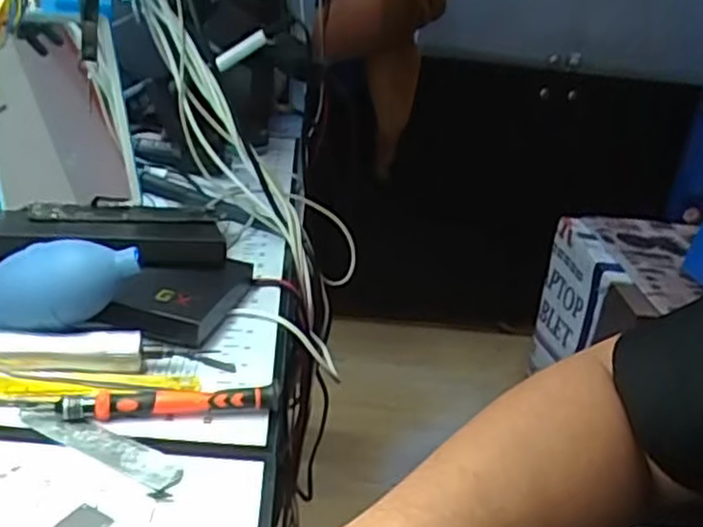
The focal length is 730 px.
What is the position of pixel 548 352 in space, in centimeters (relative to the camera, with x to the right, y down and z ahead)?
(27.5, 12.4, 101.7)

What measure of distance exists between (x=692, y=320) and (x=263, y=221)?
0.372 m

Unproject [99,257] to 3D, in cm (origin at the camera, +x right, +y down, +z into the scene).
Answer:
(-14.5, -0.4, 42.0)

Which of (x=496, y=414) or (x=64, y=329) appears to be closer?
(x=496, y=414)

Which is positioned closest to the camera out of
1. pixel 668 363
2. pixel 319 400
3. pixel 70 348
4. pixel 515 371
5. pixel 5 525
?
pixel 5 525

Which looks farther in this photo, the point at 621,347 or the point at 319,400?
the point at 319,400

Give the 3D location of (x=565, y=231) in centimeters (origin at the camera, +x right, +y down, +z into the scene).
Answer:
(29.1, -4.3, 99.1)

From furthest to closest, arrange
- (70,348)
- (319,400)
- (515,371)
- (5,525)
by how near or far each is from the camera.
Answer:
(515,371)
(319,400)
(70,348)
(5,525)

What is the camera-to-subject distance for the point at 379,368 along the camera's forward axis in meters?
1.851

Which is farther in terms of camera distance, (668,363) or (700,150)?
(700,150)

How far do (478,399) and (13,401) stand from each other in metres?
1.528

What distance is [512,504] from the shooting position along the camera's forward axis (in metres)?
0.310

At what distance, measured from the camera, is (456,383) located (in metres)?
1.846

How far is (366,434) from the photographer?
5.262ft

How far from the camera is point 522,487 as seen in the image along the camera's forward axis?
1.040ft

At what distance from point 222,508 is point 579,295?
695mm

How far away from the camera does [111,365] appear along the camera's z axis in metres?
0.409

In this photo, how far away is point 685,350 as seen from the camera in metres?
0.354

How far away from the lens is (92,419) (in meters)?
0.376

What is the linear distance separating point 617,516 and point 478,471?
0.286ft

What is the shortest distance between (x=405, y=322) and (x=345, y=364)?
0.301 metres

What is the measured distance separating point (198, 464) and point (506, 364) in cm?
167.4

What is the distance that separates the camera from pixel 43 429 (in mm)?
370
